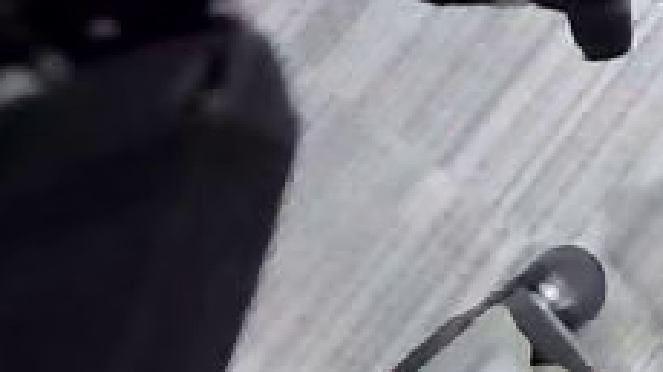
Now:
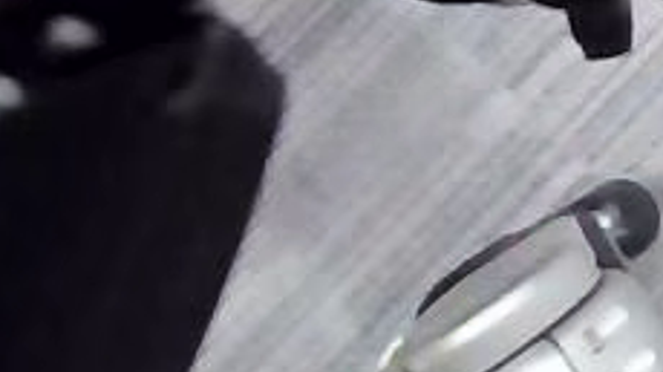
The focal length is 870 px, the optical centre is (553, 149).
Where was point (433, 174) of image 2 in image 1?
[370, 261]
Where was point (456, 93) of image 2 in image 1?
[386, 178]
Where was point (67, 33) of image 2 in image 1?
moved
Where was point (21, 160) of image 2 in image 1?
on the gripper
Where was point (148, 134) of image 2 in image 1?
on the gripper
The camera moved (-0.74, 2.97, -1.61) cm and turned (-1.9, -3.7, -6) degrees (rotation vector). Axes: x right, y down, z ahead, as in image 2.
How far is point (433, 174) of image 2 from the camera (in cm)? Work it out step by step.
Same point in image 1: (370, 261)
Lens distortion: small
Without the rotation = (370, 261) rotated by (1.9, 3.7, 6) degrees = (419, 214)
Parallax in y = 214 - 174 = 40 px
Pixels from centre = 214 - 149 = 65 px
Depth = (focal length · move down - pixels from centre · move ahead) / parallax = (870 · 2.97 - 65 · (-1.61)) / 40 = (2583.9 - (-104.65)) / 40 = 2688.55 / 40 = 67.2 cm
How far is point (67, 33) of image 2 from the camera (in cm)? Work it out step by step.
Same point in image 1: it moved, so can't triangulate
Depth ≈ 6.8 cm
